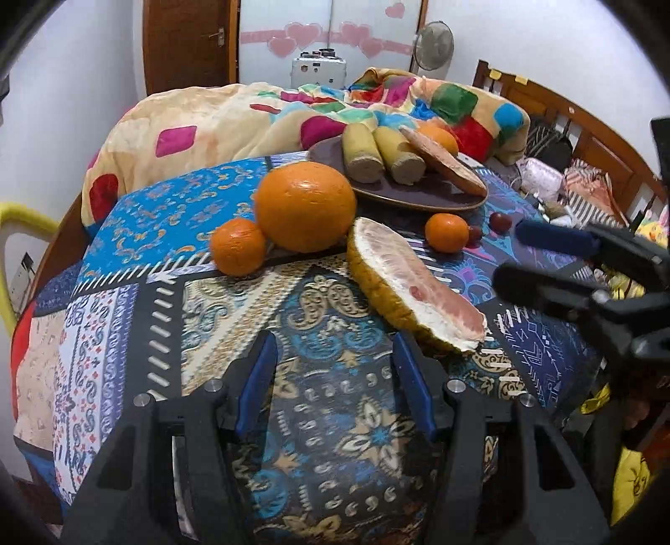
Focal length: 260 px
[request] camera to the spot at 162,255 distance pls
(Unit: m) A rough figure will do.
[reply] Around 0.17 metres.
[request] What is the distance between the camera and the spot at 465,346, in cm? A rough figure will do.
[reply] Around 11 centimetres.
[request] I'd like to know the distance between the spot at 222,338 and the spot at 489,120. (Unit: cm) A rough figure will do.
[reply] Around 76 centimetres.
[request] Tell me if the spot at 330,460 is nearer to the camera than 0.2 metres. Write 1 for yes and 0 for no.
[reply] 1
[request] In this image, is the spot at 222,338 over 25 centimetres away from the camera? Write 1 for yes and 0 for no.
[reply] 0
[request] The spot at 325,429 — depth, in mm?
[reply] Around 97 millimetres.
